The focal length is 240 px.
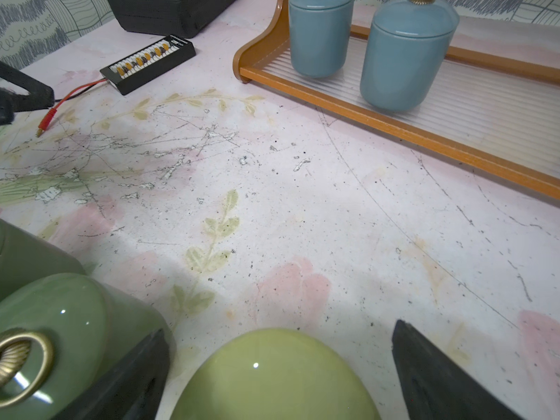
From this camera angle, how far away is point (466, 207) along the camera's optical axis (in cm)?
21.5

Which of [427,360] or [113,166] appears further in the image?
[113,166]

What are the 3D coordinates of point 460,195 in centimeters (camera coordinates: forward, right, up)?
(22.1, 17.0, 1.3)

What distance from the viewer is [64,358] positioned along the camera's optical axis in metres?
0.101

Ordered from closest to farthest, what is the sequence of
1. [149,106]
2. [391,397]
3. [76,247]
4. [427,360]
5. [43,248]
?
1. [427,360]
2. [391,397]
3. [43,248]
4. [76,247]
5. [149,106]

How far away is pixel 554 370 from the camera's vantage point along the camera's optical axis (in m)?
0.152

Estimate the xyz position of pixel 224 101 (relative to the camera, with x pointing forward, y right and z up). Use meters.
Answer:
(0.332, -0.079, 0.145)

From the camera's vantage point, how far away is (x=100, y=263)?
0.217 meters

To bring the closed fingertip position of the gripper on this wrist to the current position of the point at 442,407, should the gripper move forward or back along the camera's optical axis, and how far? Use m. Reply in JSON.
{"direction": "back", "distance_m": 0.028}

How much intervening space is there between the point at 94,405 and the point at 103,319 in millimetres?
65

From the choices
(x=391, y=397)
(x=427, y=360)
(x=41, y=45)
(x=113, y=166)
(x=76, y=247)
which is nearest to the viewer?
(x=427, y=360)

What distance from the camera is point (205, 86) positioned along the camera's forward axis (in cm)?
35.7

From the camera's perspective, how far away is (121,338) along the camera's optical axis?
12.5 centimetres

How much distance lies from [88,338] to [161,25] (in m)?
0.529

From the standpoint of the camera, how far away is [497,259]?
0.189 meters

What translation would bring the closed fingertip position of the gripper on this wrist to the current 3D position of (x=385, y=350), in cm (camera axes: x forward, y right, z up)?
(6.8, 7.3, -4.1)

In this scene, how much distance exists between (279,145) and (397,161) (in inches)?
5.16

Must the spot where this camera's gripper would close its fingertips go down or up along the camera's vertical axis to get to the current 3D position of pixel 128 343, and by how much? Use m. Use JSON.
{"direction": "down", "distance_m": 0.019}

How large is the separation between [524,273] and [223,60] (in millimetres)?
451

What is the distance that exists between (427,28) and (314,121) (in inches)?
5.21

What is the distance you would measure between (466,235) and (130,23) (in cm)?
64.8

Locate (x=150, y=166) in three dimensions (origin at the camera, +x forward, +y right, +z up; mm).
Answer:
(277, -153, 48)

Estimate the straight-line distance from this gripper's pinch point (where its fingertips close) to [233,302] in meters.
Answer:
0.103

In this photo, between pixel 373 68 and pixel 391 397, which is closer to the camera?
pixel 391 397

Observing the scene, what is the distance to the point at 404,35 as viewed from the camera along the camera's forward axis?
0.204 metres

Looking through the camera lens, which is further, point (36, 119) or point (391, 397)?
point (36, 119)

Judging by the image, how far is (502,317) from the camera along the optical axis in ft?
0.554
